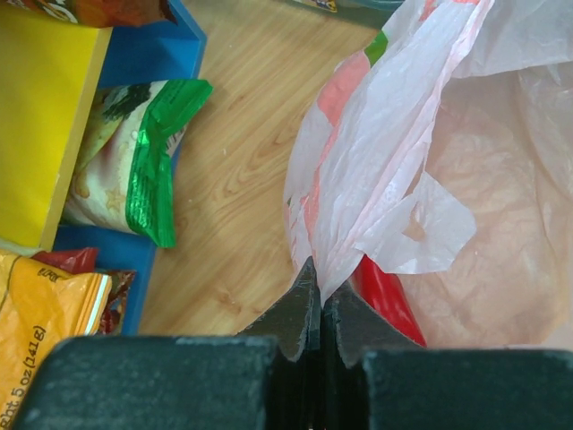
Which is the more distant of the spot at pixel 296,52 and the spot at pixel 414,150? Answer in a sentence. The spot at pixel 296,52, it's more distant.
Which is the more distant of the spot at pixel 434,106 and the spot at pixel 112,24? Answer in a sentence. The spot at pixel 112,24, it's more distant.
Which is the more distant of the spot at pixel 162,252 and the spot at pixel 425,241? Answer in a sentence. The spot at pixel 162,252, it's more distant.
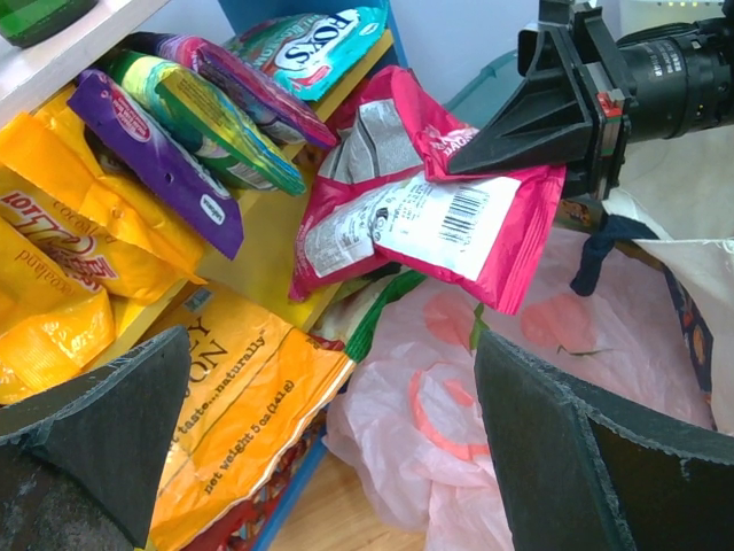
Which is the more distant of the spot at pixel 653,293 and the spot at pixel 138,198? Answer in a sentence. The spot at pixel 653,293, it's more distant.
Which is the more distant of the spot at pixel 114,416 and the spot at pixel 309,233? Answer in a sentence. The spot at pixel 309,233, it's more distant.
Which is the more distant of the spot at pixel 41,388 and the spot at pixel 572,457? Answer in a sentence. The spot at pixel 41,388, it's more distant.
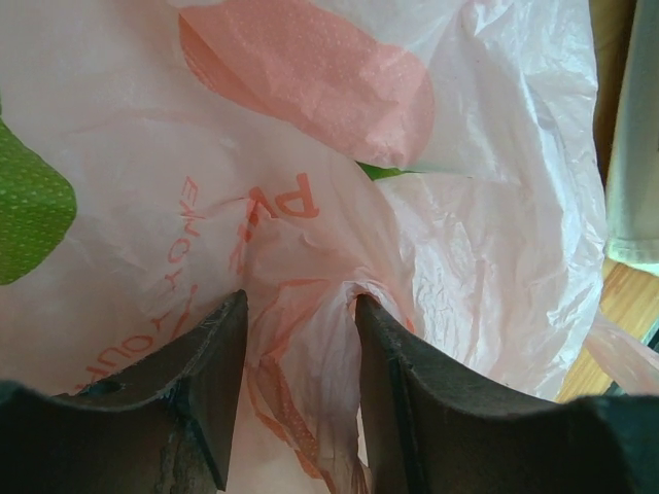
Which is the more distant of the spot at pixel 168,83 and the spot at pixel 359,184? Answer in a sentence. The spot at pixel 359,184, it's more distant.
Which is the more distant of the spot at pixel 519,154 and the spot at pixel 34,366? Answer in a sentence. The spot at pixel 519,154, it's more distant.
Which is the more distant of the spot at pixel 458,152 and the spot at pixel 254,305? Answer in a sentence. The spot at pixel 458,152, it's more distant.
